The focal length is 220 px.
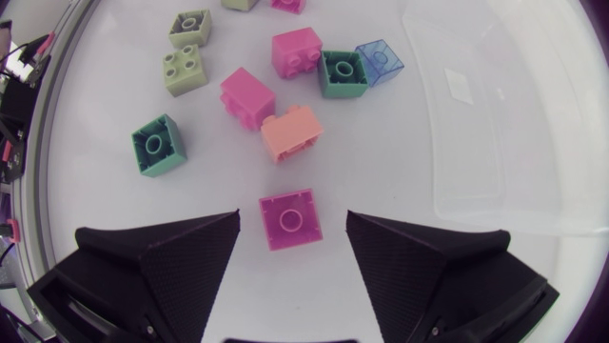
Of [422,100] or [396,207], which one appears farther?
[422,100]

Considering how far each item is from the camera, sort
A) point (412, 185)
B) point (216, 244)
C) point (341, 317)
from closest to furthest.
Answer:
point (216, 244), point (341, 317), point (412, 185)

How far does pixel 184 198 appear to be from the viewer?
13.7 cm

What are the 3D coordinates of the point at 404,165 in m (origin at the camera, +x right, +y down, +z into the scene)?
(0.087, 0.004, 0.157)

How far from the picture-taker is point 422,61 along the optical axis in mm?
183

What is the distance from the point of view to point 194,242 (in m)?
0.065

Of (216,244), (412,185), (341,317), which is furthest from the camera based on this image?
(412,185)

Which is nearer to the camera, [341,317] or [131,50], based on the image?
[341,317]

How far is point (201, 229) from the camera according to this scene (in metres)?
0.069

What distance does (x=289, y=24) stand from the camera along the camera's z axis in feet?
0.574

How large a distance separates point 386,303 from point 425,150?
5.50 inches

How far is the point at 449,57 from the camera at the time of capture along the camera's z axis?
0.628 feet

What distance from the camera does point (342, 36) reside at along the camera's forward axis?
6.98 inches

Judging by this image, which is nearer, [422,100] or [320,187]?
[320,187]

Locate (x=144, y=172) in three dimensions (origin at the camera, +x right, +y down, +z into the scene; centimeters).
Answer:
(-9.9, 0.8, 11.7)

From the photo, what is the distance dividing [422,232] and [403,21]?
0.247 meters

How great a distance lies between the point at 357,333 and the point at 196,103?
0.223m

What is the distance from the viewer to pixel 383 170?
15.5cm

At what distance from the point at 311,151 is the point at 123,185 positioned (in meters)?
0.153

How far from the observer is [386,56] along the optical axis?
15.1 cm

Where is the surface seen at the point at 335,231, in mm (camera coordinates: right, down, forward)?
(27, 49, 143)

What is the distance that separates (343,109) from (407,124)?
0.192 ft

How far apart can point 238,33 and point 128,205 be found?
174mm
